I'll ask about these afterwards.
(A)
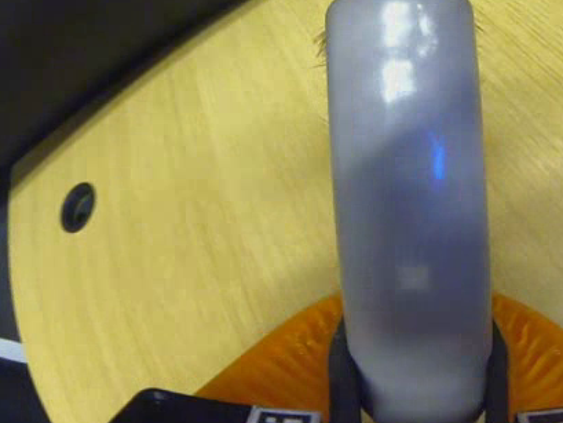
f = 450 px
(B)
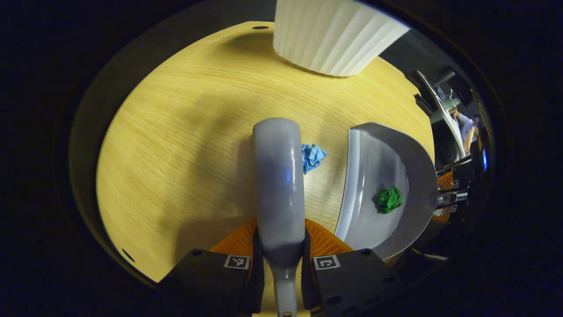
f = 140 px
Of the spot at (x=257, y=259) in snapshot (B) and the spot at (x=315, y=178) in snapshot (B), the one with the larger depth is the spot at (x=315, y=178) in snapshot (B).
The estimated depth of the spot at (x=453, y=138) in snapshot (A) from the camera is 8.1 cm.
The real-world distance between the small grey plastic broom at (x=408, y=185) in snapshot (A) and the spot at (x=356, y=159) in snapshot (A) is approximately 1.3 cm.
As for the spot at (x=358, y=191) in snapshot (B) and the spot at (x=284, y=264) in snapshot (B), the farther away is the spot at (x=358, y=191) in snapshot (B).
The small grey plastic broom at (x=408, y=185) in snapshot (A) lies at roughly 8.3 cm from the camera.
